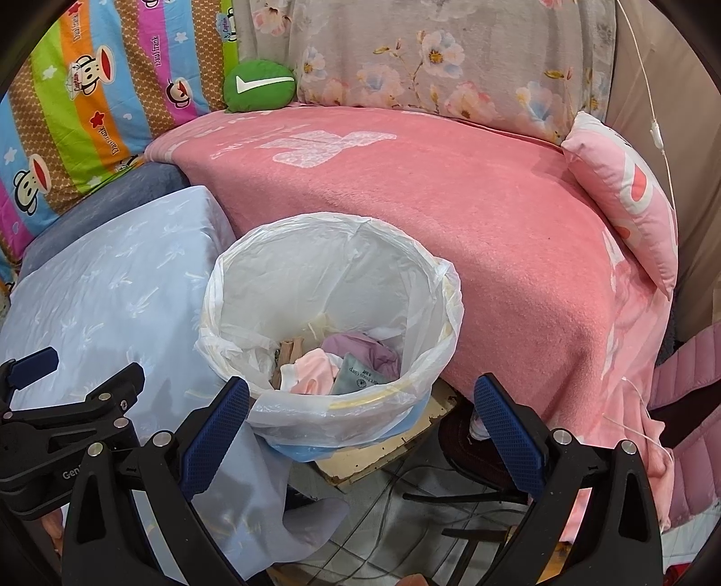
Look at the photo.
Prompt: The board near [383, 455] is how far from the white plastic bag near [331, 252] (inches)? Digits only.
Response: 12.3

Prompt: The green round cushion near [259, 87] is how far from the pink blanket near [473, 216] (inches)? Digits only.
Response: 47.1

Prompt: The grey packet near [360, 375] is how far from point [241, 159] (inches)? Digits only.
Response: 17.7

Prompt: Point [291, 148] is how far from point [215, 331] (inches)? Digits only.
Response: 15.7

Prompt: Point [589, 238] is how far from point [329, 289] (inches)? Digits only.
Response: 15.5

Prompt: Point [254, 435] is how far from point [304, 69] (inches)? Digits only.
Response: 50.7

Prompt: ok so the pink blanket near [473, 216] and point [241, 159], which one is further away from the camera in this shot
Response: point [241, 159]

